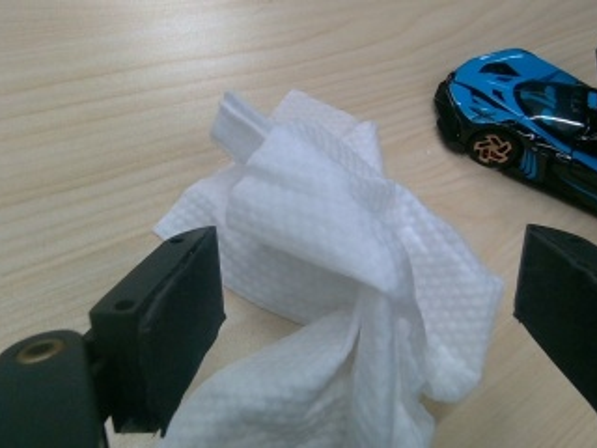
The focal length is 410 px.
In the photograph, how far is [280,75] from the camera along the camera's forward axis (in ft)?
0.65

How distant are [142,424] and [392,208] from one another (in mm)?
89

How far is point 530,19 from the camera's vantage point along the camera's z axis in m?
0.26

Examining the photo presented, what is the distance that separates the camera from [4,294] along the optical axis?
131mm

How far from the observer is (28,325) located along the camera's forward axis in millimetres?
128

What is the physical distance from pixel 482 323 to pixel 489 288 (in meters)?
0.01

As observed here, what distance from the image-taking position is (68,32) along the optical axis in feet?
0.62

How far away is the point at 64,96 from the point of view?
0.563 ft

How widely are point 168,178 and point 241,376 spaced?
3.23 inches

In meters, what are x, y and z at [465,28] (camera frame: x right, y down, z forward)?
(0.105, -0.122, 0.245)

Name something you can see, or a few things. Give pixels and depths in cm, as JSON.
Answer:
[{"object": "crumpled white wipe", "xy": [327, 204], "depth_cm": 10.7}]

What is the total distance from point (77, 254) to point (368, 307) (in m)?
0.10

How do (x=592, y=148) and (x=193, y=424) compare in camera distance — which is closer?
(x=193, y=424)

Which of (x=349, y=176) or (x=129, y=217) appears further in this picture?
(x=129, y=217)

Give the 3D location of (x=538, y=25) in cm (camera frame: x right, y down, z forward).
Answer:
(16.4, -13.6, 26.2)

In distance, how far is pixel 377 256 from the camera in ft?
0.33

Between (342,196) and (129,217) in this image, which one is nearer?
(342,196)

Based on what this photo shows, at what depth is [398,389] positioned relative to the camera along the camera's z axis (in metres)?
0.10
